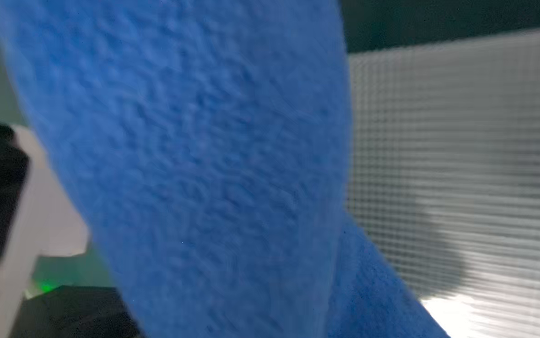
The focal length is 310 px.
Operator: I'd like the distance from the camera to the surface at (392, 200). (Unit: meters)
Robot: 0.124 meters
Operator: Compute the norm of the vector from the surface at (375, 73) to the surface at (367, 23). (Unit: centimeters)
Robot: 1.7 centimeters
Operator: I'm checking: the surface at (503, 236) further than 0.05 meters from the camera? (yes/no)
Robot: yes
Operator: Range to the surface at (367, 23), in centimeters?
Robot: 11.9 centimeters
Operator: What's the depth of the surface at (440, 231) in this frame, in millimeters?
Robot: 119 millimeters
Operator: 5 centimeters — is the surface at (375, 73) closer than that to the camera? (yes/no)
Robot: no
